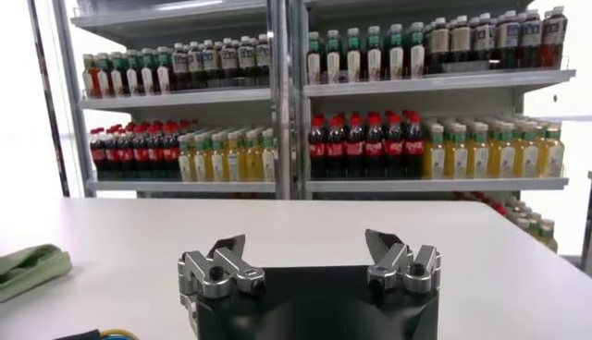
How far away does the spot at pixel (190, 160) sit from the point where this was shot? Approx. 1.24 m.
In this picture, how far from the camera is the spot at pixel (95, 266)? Approx. 0.43 m.
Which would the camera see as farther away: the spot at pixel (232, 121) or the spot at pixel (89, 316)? The spot at pixel (232, 121).
